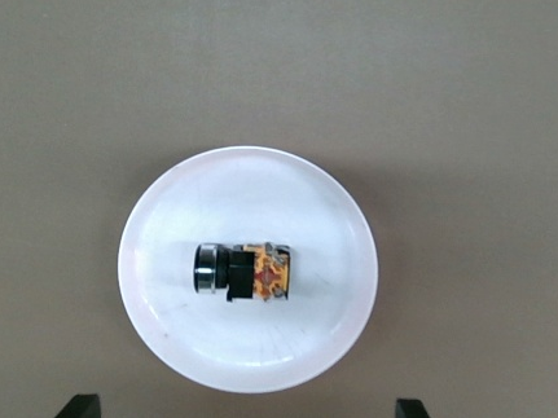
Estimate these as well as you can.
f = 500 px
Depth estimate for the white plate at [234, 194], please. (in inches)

14.1 in

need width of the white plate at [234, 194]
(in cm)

18.4 cm

